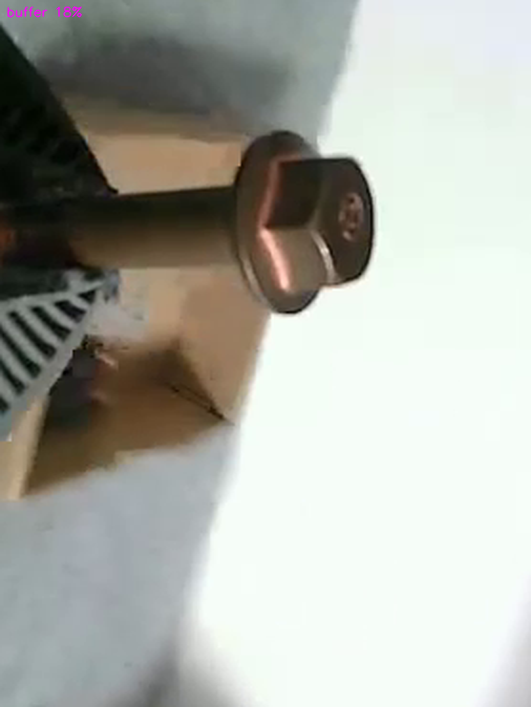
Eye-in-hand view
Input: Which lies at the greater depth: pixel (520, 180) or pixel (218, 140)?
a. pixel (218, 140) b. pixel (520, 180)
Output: b
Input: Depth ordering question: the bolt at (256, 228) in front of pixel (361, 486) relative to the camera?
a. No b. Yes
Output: b
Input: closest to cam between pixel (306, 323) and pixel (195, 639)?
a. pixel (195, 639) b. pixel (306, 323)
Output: b
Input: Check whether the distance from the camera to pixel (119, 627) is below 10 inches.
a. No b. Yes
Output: a
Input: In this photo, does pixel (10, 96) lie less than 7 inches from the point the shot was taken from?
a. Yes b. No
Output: a
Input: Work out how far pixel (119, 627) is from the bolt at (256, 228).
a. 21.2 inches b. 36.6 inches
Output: a
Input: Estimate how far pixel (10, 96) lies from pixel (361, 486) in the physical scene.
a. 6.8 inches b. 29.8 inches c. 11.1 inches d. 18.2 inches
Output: d
